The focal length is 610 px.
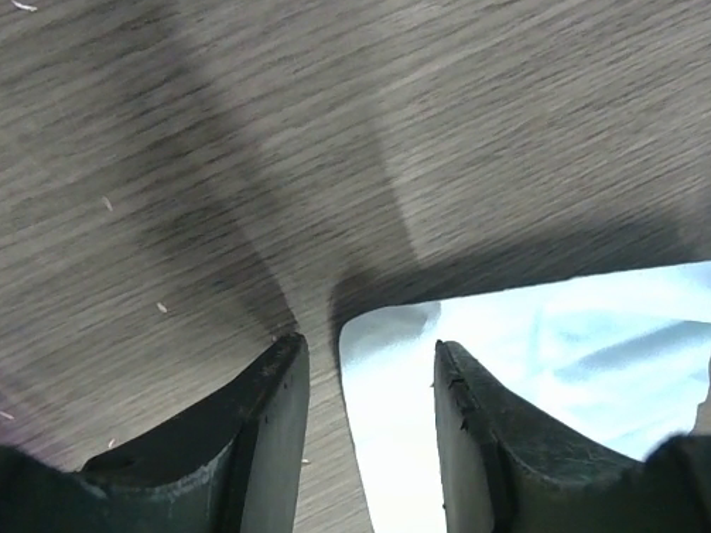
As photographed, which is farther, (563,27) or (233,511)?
(563,27)

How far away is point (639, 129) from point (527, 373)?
80 mm

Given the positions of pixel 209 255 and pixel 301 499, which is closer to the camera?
pixel 209 255

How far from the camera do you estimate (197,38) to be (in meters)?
0.106

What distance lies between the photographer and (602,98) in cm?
13.8

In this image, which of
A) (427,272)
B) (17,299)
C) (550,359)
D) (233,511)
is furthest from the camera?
(550,359)

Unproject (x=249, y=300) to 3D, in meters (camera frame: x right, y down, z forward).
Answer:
(-0.024, 0.008, 0.140)

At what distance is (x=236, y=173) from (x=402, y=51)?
40 millimetres

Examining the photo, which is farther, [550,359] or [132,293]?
[550,359]

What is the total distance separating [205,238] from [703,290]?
13.3cm

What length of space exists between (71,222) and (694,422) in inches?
9.47

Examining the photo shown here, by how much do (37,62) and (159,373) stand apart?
0.239 feet

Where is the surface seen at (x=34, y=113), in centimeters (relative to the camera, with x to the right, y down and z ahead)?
(-5.4, -2.6, 10.5)

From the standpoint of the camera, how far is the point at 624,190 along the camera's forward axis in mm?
156

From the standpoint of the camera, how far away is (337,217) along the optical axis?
134 mm

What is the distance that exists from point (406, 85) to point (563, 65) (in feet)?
0.119

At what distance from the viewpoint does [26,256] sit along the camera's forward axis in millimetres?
118

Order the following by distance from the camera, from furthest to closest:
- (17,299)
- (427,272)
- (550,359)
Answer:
(550,359)
(427,272)
(17,299)

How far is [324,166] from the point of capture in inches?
4.99

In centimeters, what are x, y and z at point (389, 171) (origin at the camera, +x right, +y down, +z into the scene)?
(0.7, -2.0, 13.2)

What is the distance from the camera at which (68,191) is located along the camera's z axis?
0.114m

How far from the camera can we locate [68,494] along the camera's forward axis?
4.2 cm

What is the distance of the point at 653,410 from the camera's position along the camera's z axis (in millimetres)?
222
